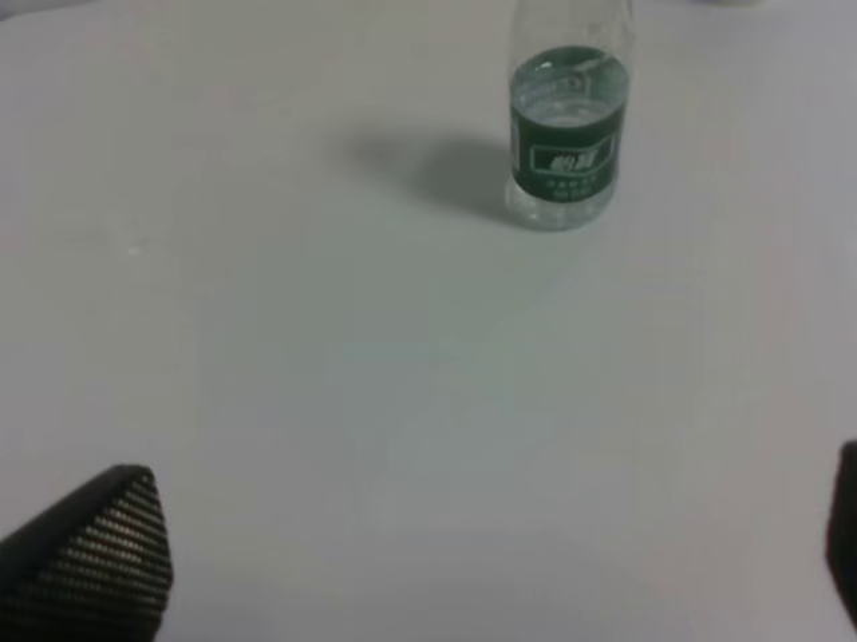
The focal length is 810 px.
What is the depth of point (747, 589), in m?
0.32
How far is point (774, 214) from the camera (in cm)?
44.1
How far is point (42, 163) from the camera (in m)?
0.55
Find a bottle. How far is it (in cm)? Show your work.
Location: (572, 46)
Edge pixels: (512, 113), (623, 116)
Apparent size = √((623 - 512)² + (116 - 113)²) = 111 px
True size ≈ 5.4 cm
Distance = focal length · true size / apparent size = 810 · 5.4 / 111 = 39.4 cm
